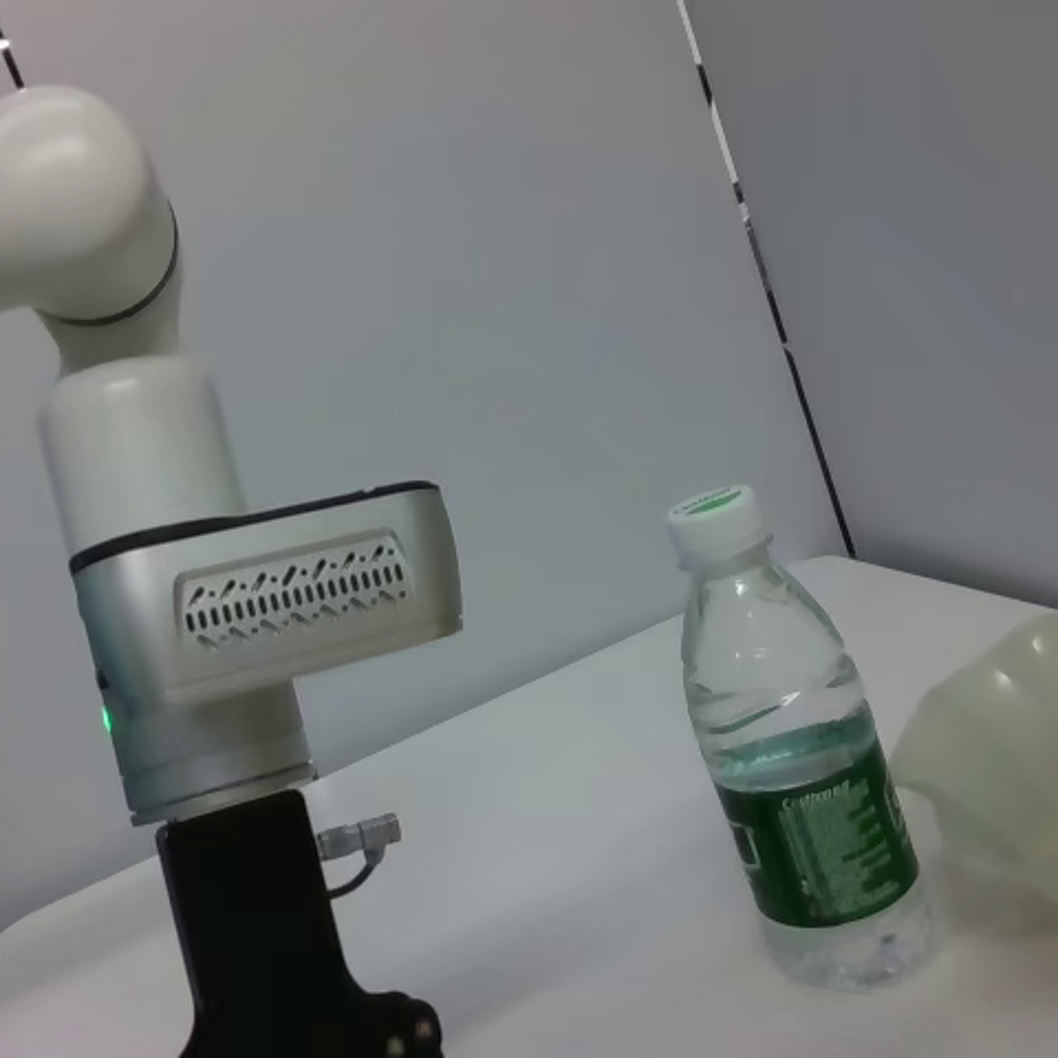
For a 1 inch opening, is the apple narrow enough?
The camera can't see the apple from here.
Along its longest axis, how long is the bottle?
Maybe 7.0 inches.
